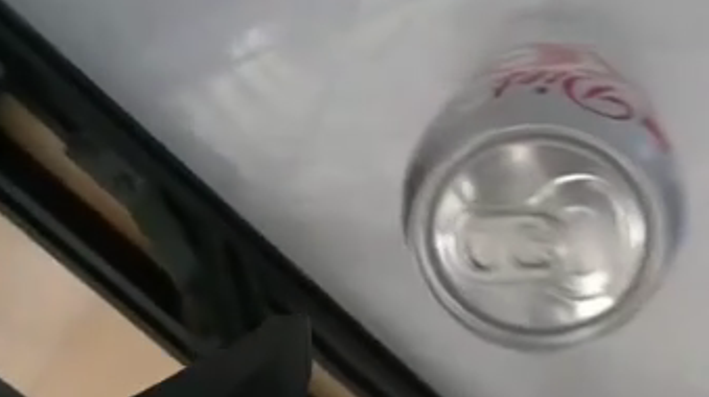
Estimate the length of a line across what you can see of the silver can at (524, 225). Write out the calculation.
Real size ≈ 6.2 cm
Endpoints: (444, 306), (647, 103)
Size in pixels = √((647 - 444)² + (306 - 103)²) = 287 px
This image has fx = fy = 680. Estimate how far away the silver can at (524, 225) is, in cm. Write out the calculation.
Depth = focal length × real size / size in pixels = 680 × 6.2 / 287 = 14.7 cm
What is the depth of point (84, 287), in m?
0.318
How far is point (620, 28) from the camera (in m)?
0.241
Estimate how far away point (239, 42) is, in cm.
26.7
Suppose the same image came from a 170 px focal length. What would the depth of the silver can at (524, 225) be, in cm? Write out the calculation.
Depth = focal length × real size / size in pixels = 170 × 6.2 / 287 = 3.7 cm
